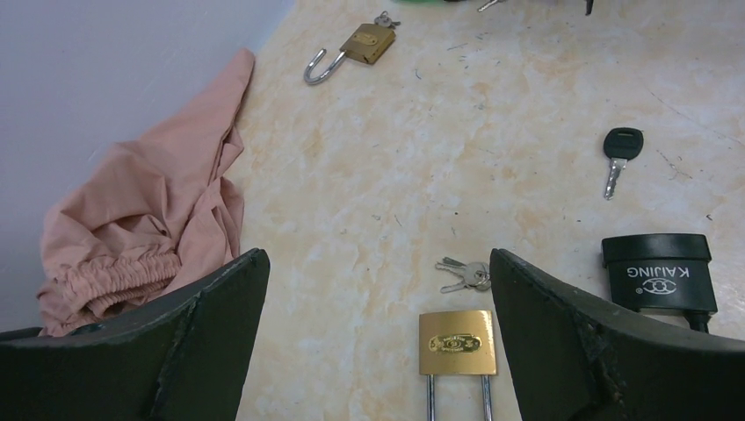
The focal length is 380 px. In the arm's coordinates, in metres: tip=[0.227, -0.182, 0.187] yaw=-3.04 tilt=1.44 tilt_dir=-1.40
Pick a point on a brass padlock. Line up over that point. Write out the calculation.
Brass padlock: at (456, 332)
Going straight down, the gripper lands at: (484, 341)
Error right in the image: about -0.019 m
Error up in the image: about 0.008 m
Image right, in the arm's axes = (cos(yaw), sin(yaw)) = (cos(-3.04), sin(-3.04)) = (-0.995, -0.101)
Image up, in the arm's axes = (-sin(yaw), cos(yaw)) = (0.101, -0.995)
Move = error right * image right + error up * image up = -0.019 * (-0.995, -0.101) + 0.008 * (0.101, -0.995) = (0.020, -0.006) m
Goal = tip + move = (0.227, -0.182) + (0.020, -0.006) = (0.247, -0.188) m
Length of the move = sqrt(0.020^2 + (-0.006)^2) = 0.021 m
Lined up to begin with (within 0.02 m)? 0.021 >= 0.02, so no
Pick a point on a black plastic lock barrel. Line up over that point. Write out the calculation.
Black plastic lock barrel: at (655, 263)
Going straight down, the gripper lands at: (484, 341)
Error right in the image: about 0.115 m
Error up in the image: about 0.034 m
Image right, in the arm's axes = (cos(yaw), sin(yaw)) = (cos(-3.04), sin(-3.04)) = (-0.995, -0.101)
Image up, in the arm's axes = (-sin(yaw), cos(yaw)) = (0.101, -0.995)
Move = error right * image right + error up * image up = 0.115 * (-0.995, -0.101) + 0.034 * (0.101, -0.995) = (-0.111, -0.045) m
Goal = tip + move = (0.227, -0.182) + (-0.111, -0.045) = (0.116, -0.227) m
Length of the move = sqrt((-0.111)^2 + (-0.045)^2) = 0.120 m
Lined up to begin with (within 0.02 m)? 0.120 >= 0.02, so no
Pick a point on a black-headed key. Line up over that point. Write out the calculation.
Black-headed key: at (625, 139)
Going straight down, the gripper lands at: (484, 341)
Error right in the image: about 0.131 m
Error up in the image: about 0.143 m
Image right, in the arm's axes = (cos(yaw), sin(yaw)) = (cos(-3.04), sin(-3.04)) = (-0.995, -0.101)
Image up, in the arm's axes = (-sin(yaw), cos(yaw)) = (0.101, -0.995)
Move = error right * image right + error up * image up = 0.131 * (-0.995, -0.101) + 0.143 * (0.101, -0.995) = (-0.116, -0.156) m
Goal = tip + move = (0.227, -0.182) + (-0.116, -0.156) = (0.111, -0.338) m
Length of the move = sqrt((-0.116)^2 + (-0.156)^2) = 0.194 m
Lined up to begin with (within 0.02 m)? 0.194 >= 0.02, so no
